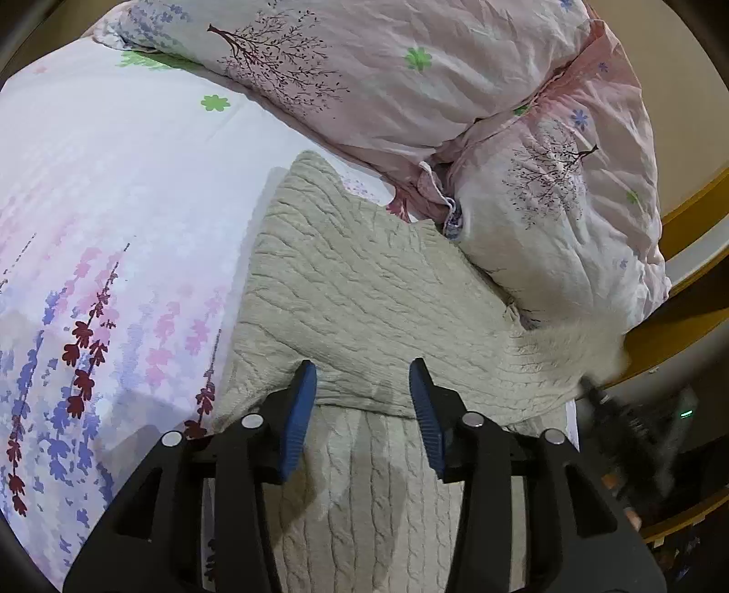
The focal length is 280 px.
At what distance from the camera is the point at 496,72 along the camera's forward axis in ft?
0.552

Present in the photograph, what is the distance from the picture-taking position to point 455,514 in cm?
13.9

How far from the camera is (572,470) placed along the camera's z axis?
49 mm

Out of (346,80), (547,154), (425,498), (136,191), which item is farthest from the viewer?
(547,154)

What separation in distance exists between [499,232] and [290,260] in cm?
23.7

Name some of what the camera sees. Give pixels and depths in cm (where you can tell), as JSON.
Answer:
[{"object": "pink floral duvet", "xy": [410, 87], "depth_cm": 17.6}, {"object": "floral bed sheet", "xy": [114, 192]}, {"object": "cream cable-knit sweater", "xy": [360, 292]}]

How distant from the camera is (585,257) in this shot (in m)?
0.272

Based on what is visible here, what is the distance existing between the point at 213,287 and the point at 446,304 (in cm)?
18.8

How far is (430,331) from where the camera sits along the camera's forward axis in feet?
0.663

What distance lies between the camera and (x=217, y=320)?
11.0cm

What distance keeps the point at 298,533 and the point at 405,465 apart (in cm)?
7.3

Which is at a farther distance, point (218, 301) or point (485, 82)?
point (485, 82)

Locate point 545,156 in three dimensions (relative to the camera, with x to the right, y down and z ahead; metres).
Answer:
(0.188, -0.147, 0.220)

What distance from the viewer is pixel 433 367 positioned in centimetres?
18.7

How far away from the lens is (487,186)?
0.846ft

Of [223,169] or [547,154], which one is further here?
[547,154]

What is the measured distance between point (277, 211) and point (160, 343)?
92mm

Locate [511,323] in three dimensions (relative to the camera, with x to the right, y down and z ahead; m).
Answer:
(0.200, 0.034, 0.342)
